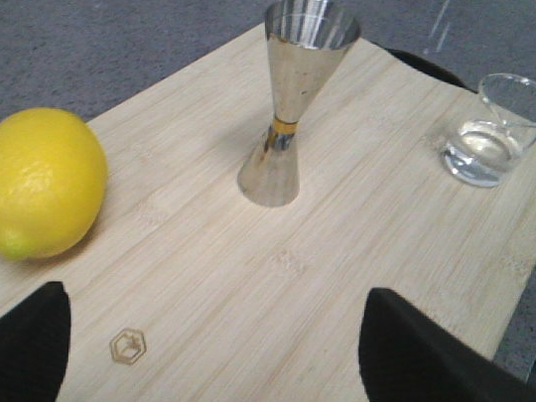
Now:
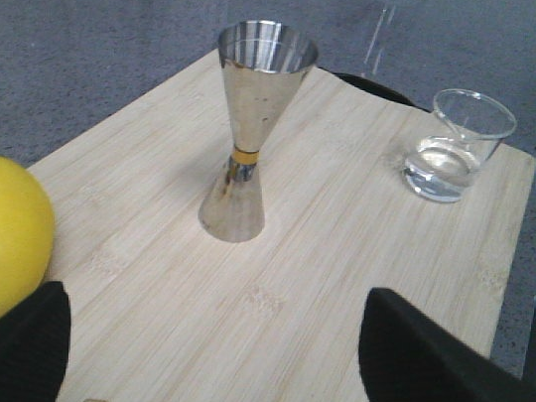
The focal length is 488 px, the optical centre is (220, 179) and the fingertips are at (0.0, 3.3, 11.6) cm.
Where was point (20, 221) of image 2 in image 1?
[78, 169]
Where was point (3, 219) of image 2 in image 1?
[63, 166]
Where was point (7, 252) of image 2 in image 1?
[66, 195]
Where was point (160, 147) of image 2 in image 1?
[207, 112]
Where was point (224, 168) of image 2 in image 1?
[264, 136]
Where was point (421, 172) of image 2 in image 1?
[461, 155]
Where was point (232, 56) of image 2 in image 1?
[278, 30]
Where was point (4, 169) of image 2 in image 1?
[66, 122]
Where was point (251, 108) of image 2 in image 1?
[291, 81]
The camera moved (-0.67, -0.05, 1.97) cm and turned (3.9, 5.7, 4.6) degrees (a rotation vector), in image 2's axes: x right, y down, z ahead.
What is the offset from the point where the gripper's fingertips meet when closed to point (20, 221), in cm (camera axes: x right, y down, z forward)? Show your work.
Same point in image 1: (78, 169)
Lens distortion: small
With the camera's turn undone = (78, 169) rotated by (-3.9, -5.7, -4.6) degrees = (24, 216)
Parallax in y = 216 - 221 = -5 px, too small to triangulate
Depth ≈ 21.2 cm
Right of the camera = (x - centre x) × depth / focal length = (20 - 220) × 21.2 / 488 = -8.7 cm
Down from the camera = (y - centre y) × depth / focal length = (221 - 179) × 21.2 / 488 = 1.8 cm
From the fingertips = (right, down, depth) - fingertips = (-8.7, 1.8, 21.2) - (0.0, 3.3, 11.6) = (-8.7, -1.5, 9.6) cm
Between the fingers? no
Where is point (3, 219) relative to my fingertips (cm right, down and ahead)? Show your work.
Same point in image 1: (63, 166)
Lens distortion: small
With the camera's turn undone = (63, 166) rotated by (-3.9, -5.7, -4.6) degrees = (8, 215)
Parallax in x = 8 - 3 = 5 px, too small to triangulate
Depth ≈ 20.7 cm
Right of the camera = (x - centre x) × depth / focal length = (3 - 220) × 20.7 / 488 = -9.2 cm
Down from the camera = (y - centre y) × depth / focal length = (219 - 179) × 20.7 / 488 = 1.7 cm
From the fingertips = (right, down, depth) - fingertips = (-9.2, 1.7, 20.7) - (0.0, 3.3, 11.6) = (-9.2, -1.6, 9.1) cm
Between the fingers? no
